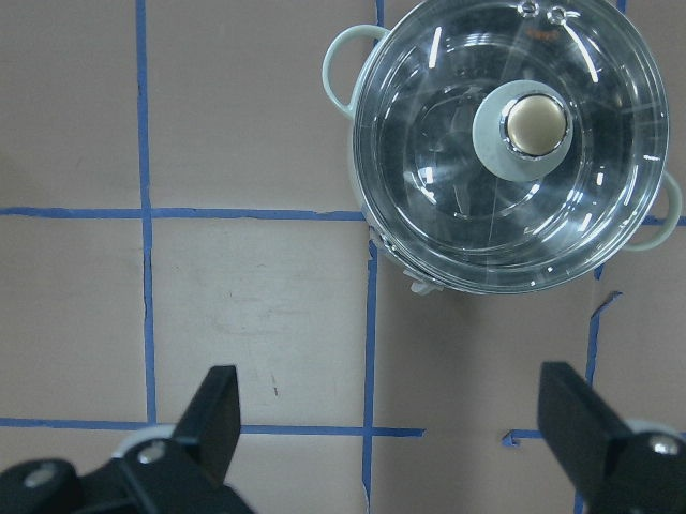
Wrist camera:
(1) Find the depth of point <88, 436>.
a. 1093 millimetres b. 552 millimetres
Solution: b
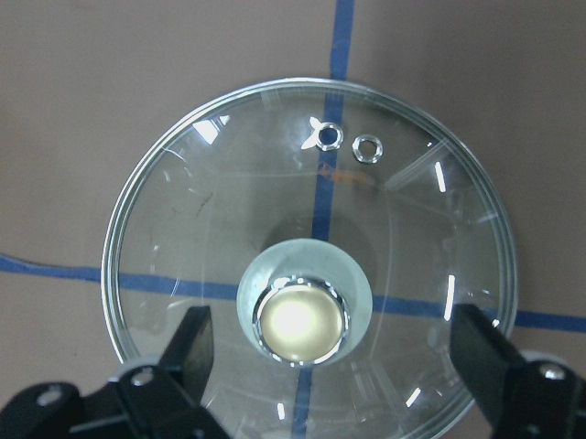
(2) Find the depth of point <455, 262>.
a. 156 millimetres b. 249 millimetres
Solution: b
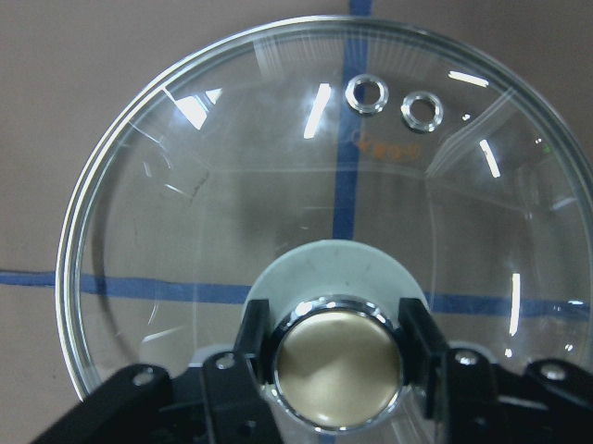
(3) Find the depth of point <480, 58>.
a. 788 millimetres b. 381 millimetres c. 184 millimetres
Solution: c
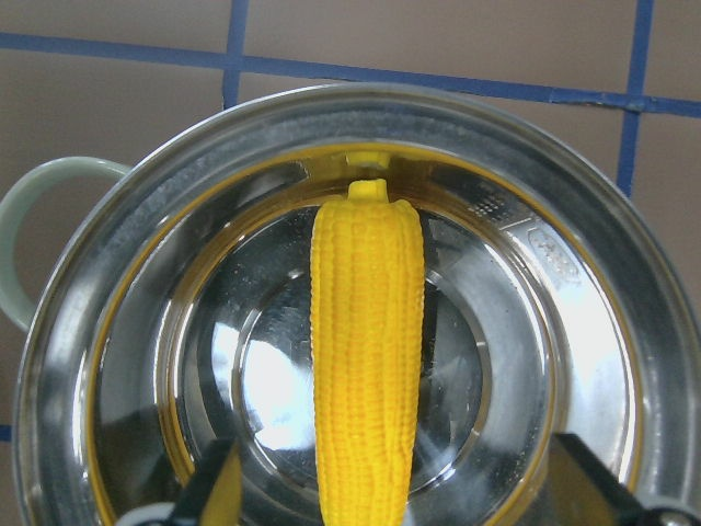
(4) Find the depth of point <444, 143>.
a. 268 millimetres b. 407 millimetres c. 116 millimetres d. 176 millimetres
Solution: d
